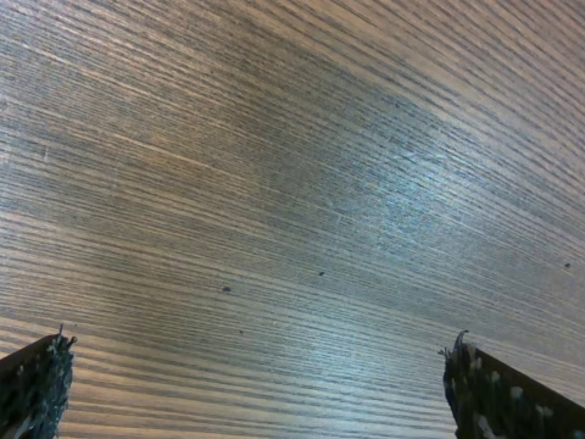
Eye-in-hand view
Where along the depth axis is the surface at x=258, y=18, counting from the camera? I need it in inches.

4.5 in

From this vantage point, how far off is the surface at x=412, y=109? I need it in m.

0.144 m

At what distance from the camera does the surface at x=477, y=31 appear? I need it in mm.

139 mm

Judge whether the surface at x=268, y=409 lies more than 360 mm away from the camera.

no

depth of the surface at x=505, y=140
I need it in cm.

16.2 cm

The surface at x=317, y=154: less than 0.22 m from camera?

yes

